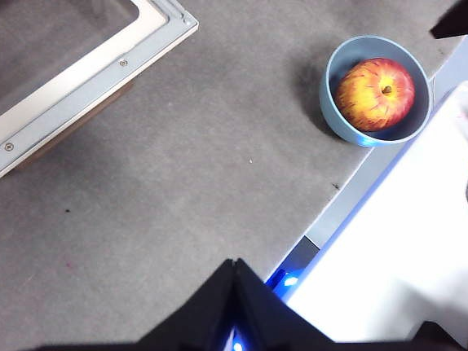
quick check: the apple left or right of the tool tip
Right.
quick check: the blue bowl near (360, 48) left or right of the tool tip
Right.
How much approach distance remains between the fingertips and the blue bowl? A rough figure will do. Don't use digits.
Thirty-two centimetres.
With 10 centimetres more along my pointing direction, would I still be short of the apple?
Yes.
